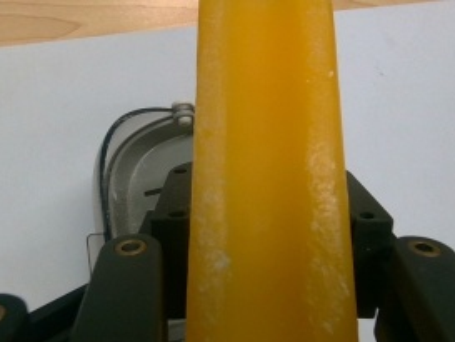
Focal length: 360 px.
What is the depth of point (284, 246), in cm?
7.3
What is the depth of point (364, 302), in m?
0.086
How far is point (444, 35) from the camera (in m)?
0.269
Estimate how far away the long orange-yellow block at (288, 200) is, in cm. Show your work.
Physical span ≈ 3.2 cm
Edge pixels: (194, 200), (345, 200)
Span in the image = 345 - 194 = 151 px
Depth = focal length * physical span / span in the image = 360 * 3.2 / 151 = 7.6 cm
